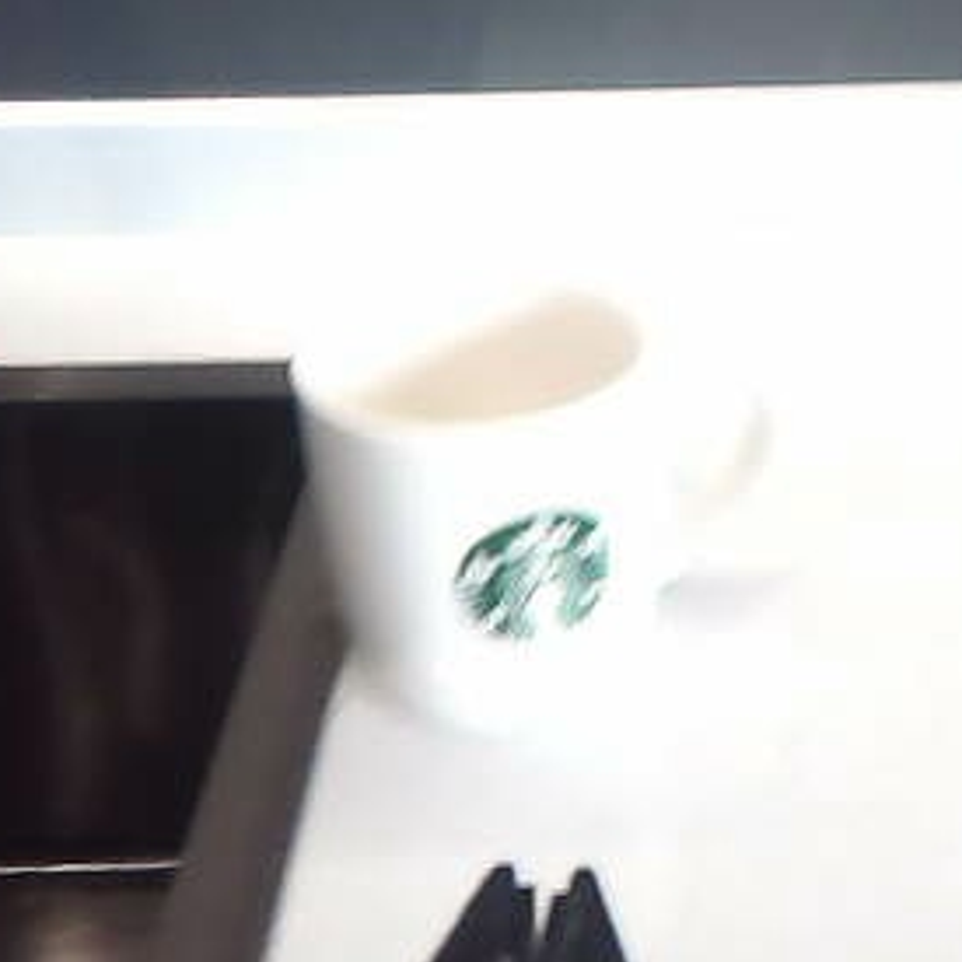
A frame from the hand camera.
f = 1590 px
How far does the mug seen at <505, 491> lie from the point of view of this shot, in cm? Roughly is fine.
The mug seen at <505, 491> sits about 35 cm away.
Do you know how wide the mug seen at <505, 491> is, in cm? Roughly is fine.
Probably around 11 cm.
